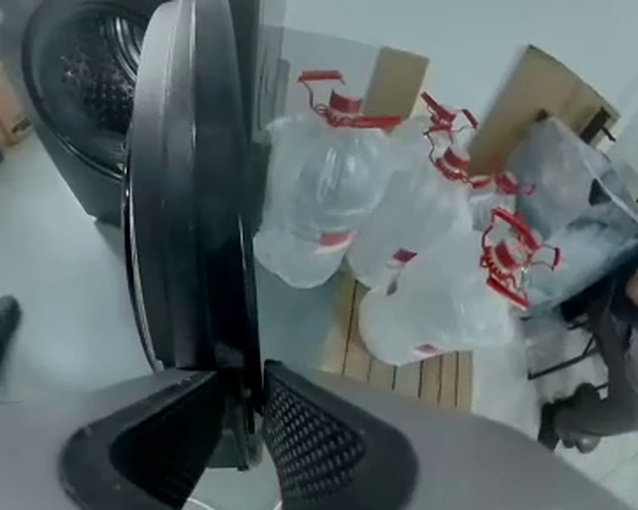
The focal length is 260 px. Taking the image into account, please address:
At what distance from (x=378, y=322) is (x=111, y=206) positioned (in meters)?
0.889

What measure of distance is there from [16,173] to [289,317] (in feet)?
4.464

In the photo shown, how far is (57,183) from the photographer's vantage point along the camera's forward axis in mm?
721

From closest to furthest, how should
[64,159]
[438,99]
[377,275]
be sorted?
[64,159] → [377,275] → [438,99]

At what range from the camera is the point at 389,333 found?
76.6cm

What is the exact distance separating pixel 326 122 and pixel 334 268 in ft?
1.407

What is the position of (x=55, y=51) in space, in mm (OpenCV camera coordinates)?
(-484, -395, 257)

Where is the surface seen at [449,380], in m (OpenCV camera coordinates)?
(0.486, 0.453, 0.938)

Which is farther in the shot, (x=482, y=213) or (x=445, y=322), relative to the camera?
(x=482, y=213)

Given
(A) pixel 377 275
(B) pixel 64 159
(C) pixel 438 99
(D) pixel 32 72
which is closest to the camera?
(D) pixel 32 72

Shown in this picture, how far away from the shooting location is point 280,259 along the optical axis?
0.737 metres

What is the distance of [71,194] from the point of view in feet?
2.378

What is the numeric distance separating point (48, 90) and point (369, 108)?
113.5 cm

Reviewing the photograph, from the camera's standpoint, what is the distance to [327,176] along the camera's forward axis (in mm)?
533

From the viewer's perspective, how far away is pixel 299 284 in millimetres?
799

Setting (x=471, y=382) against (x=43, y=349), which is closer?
(x=43, y=349)

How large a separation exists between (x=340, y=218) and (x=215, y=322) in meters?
0.525

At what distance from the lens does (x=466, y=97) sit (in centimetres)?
103.4

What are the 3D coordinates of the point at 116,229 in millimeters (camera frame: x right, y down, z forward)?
(-684, -77, 732)

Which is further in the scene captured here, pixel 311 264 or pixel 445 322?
pixel 311 264

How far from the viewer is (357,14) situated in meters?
0.804

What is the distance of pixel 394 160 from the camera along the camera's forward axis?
572mm

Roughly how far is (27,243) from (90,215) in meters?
0.272
